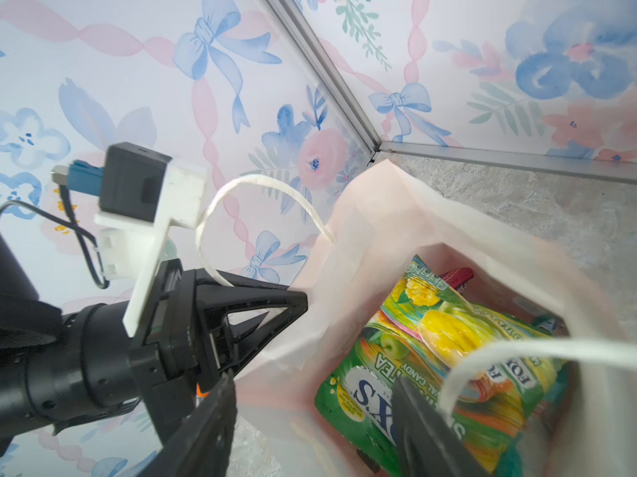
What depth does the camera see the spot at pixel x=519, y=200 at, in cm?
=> The depth is 38.9cm.
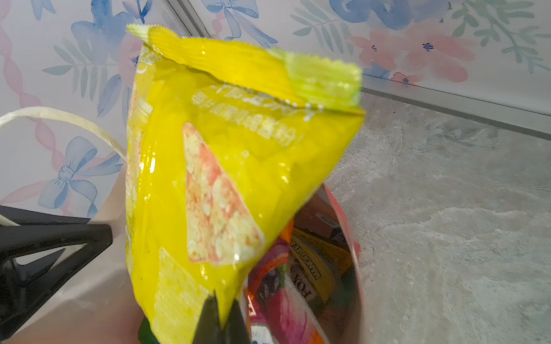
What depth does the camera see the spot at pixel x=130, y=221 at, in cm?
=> The depth is 12.1cm.
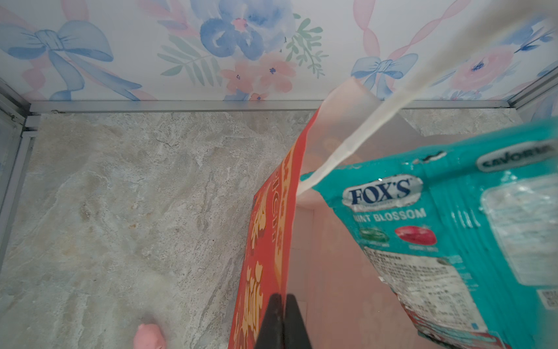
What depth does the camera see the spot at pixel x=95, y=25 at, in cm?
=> The depth is 32.0cm.
